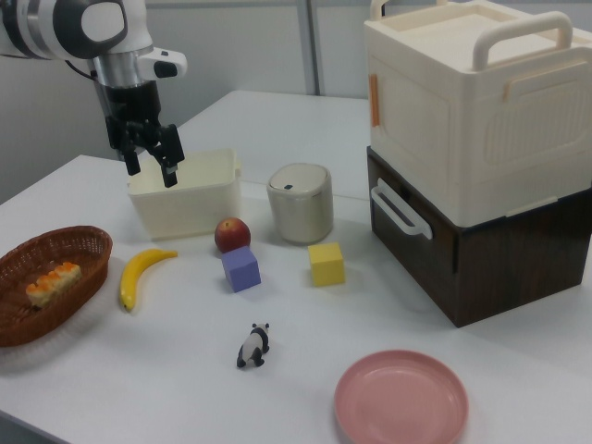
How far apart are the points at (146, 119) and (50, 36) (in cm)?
19.0
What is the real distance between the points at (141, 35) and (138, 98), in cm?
8.9
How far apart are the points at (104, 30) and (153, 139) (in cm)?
18.9
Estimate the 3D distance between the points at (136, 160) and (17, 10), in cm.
30.6
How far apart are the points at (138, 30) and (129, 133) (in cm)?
16.3
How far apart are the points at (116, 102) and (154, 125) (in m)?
0.07
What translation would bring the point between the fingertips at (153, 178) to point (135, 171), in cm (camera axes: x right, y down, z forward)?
-3.5, -1.4, 2.1
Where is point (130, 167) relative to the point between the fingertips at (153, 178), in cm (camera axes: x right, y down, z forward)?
-4.0, -2.0, 1.2
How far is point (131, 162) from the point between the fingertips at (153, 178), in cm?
4.9
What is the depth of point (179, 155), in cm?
86.9
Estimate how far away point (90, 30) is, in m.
0.70
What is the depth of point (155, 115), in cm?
85.6
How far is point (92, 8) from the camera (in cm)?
69.6
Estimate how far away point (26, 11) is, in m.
0.69
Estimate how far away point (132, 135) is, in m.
0.89
